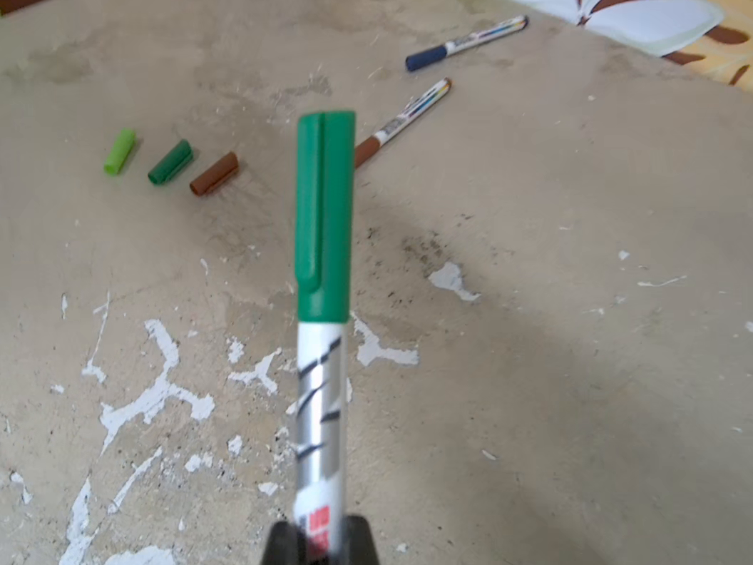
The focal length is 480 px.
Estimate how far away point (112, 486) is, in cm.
23.4
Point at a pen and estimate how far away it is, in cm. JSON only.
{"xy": [510, 26], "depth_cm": 45.9}
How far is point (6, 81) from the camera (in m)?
0.459
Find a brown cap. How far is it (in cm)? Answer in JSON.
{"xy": [219, 172], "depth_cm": 35.3}
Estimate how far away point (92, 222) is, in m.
0.342
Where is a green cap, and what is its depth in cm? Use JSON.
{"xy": [329, 128], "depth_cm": 9.5}
